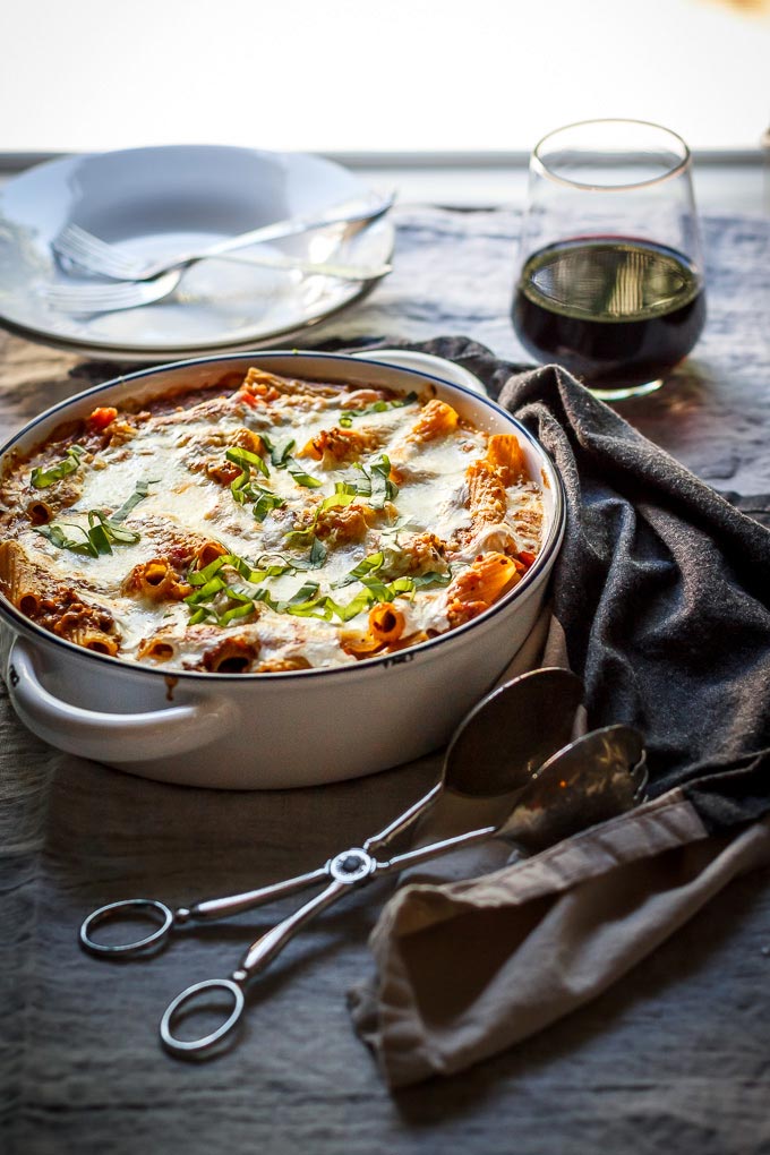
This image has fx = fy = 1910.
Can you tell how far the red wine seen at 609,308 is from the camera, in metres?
0.903 m.

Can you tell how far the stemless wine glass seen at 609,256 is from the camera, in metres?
0.919 m.

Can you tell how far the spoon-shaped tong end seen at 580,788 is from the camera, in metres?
0.690 m.

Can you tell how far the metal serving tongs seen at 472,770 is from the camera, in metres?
0.706 m.

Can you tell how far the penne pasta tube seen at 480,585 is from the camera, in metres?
0.740 m.

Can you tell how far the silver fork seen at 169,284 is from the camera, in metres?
1.002 m.

